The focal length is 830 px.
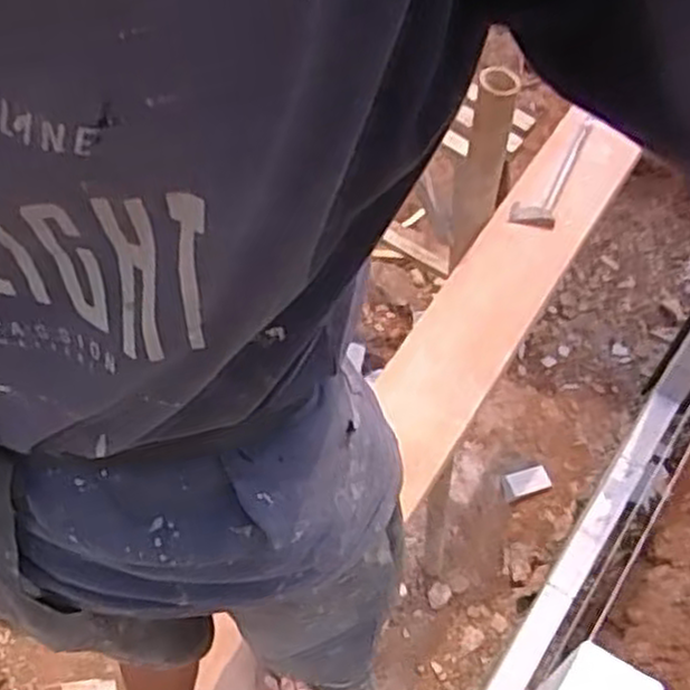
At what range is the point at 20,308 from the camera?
0.957ft

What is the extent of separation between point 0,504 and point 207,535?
107mm

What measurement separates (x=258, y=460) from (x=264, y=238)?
19.3 cm

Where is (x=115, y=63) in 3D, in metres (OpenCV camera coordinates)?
(-0.052, -0.062, 0.197)

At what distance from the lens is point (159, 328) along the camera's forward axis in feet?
0.897

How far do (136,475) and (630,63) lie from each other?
0.290m

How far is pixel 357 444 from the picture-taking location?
0.482 m

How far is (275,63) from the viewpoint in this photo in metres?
0.203

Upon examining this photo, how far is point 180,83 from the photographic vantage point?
7.94 inches

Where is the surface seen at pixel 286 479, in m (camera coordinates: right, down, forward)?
(-0.031, 0.072, 0.433)

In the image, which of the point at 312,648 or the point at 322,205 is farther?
the point at 312,648

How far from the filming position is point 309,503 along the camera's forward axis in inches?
17.62

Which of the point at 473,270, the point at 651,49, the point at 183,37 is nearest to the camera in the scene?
the point at 183,37

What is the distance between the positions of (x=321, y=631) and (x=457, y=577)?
227.7cm

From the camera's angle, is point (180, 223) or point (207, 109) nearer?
point (207, 109)

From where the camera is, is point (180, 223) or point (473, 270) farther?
point (473, 270)

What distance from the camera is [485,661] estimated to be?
8.585 feet

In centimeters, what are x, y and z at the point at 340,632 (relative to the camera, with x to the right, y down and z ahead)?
(-0.4, 25.4, 69.9)

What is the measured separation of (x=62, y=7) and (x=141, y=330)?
0.111 meters

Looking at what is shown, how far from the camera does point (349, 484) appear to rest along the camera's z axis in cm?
48.4

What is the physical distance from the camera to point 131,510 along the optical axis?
0.420 meters

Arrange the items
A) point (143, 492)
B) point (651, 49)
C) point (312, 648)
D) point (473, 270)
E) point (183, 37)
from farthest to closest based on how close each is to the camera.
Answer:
point (473, 270) > point (312, 648) > point (143, 492) > point (651, 49) > point (183, 37)

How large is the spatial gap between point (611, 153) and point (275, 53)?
1642 millimetres
